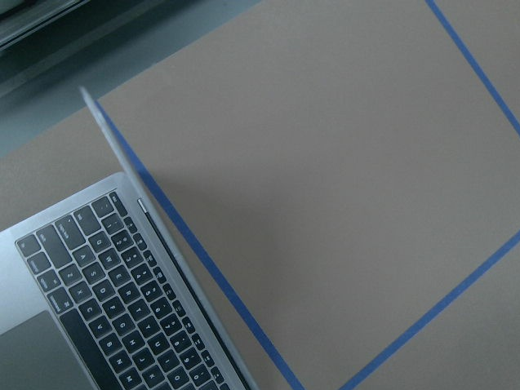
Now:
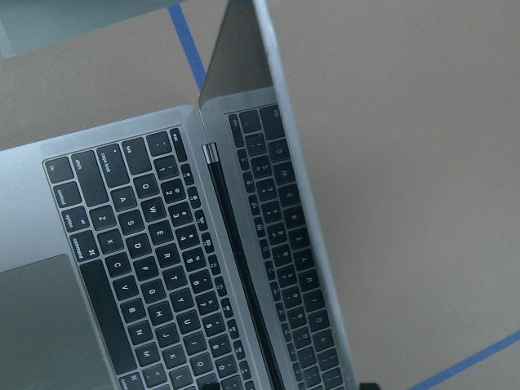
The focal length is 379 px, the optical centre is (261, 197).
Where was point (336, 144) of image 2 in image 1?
[249, 172]
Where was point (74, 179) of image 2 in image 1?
[42, 249]
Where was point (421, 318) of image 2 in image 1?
[364, 299]
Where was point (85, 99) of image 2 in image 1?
[39, 188]
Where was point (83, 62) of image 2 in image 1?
[33, 160]
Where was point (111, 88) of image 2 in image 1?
[58, 175]
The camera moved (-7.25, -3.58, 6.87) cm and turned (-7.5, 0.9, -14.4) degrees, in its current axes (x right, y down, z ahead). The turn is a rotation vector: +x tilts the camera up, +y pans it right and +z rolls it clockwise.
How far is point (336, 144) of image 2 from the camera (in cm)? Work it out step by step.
Same point in image 1: (249, 172)
Lens distortion: small
With the camera's turn undone = (249, 172) rotated by (7.5, -0.9, 14.4) degrees = (256, 119)
Disparity in x = 256 − 336 = -80 px
Pixels from centre = 256 − 261 = -5 px
Depth = (focal length × move right − pixels from centre × move ahead) / disparity = (379 × (-7.25) − (-5) × 6.87) / (-80) = (-2747.75 − (-34.35)) / (-80) = -2713.4 / (-80) = 33.9 cm
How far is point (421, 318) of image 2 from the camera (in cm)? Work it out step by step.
Same point in image 1: (364, 299)
Lens distortion: small
With the camera's turn undone = (364, 299) rotated by (7.5, -0.9, 14.4) degrees = (333, 268)
Disparity in x = 333 − 421 = -88 px
Pixels from centre = 333 − 261 = 72 px
Depth = (focal length × move right − pixels from centre × move ahead) / disparity = (379 × (-7.25) − 72 × 6.87) / (-88) = (-2747.75 − 494.64) / (-88) = -3242.39 / (-88) = 36.8 cm
